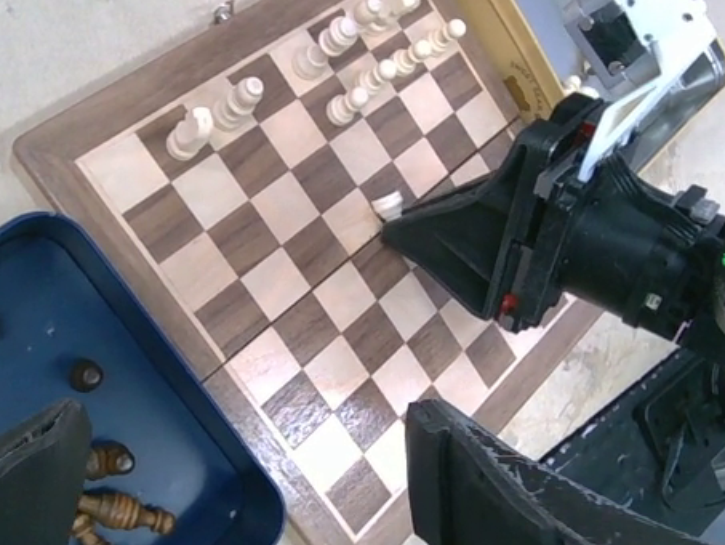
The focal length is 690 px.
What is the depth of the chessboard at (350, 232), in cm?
39.8
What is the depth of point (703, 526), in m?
0.517
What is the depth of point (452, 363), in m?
0.409
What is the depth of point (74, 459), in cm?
13.6
